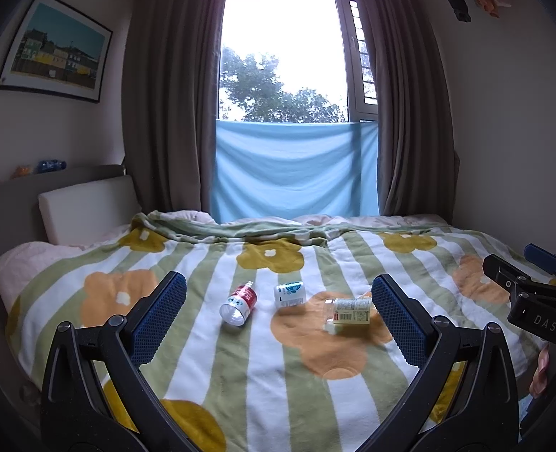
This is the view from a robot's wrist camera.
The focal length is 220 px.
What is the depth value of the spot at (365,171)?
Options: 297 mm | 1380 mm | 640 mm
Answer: 1380 mm
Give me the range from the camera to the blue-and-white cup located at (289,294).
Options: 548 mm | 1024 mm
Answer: 548 mm
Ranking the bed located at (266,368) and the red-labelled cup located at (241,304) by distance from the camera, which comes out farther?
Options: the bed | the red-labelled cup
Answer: the red-labelled cup
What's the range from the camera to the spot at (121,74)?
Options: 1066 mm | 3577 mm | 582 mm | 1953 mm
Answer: 1066 mm
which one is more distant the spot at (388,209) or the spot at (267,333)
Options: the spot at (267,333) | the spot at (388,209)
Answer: the spot at (388,209)
